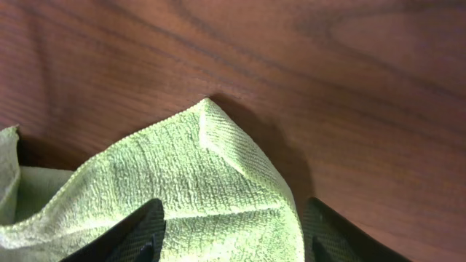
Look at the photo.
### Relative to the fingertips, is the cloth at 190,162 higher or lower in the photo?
higher

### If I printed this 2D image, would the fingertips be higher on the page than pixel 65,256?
yes

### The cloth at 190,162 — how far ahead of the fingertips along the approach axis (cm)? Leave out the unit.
6.0

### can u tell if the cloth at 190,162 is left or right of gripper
left

